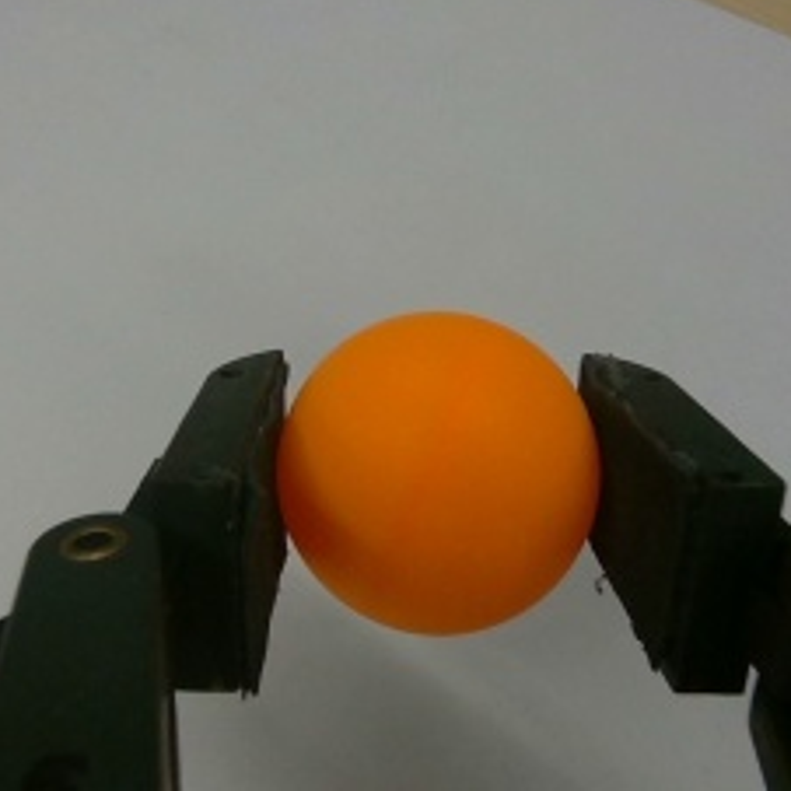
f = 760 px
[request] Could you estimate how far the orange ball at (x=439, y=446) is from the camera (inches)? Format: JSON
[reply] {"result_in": 3}
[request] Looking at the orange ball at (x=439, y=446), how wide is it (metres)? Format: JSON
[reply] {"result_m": 0.04}
